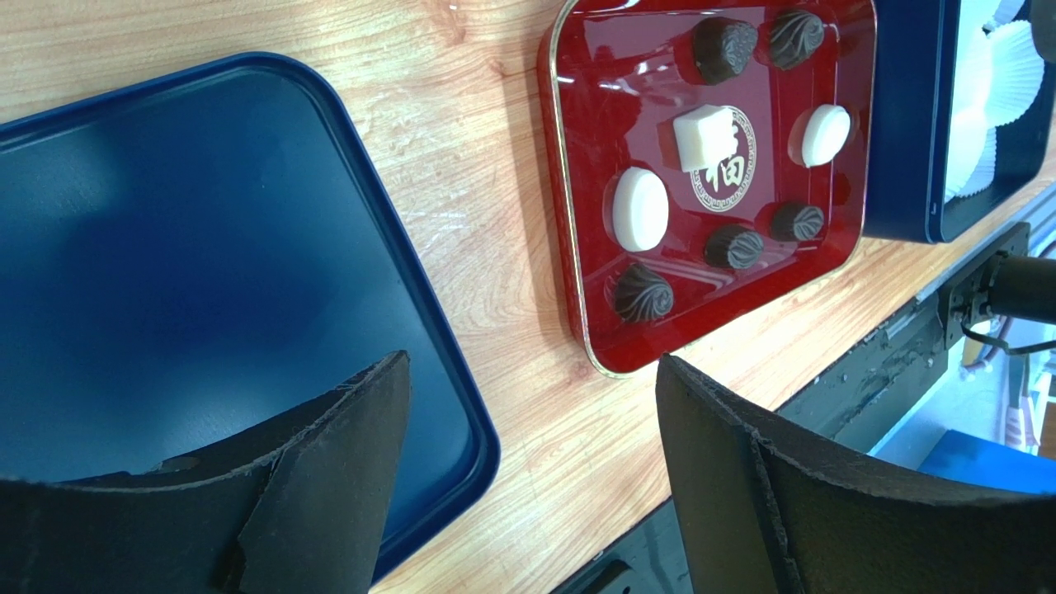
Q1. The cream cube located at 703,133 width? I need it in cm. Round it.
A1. 3 cm

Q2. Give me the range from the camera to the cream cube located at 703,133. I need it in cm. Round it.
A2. 26 cm

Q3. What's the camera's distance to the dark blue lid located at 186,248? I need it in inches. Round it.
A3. 6 in

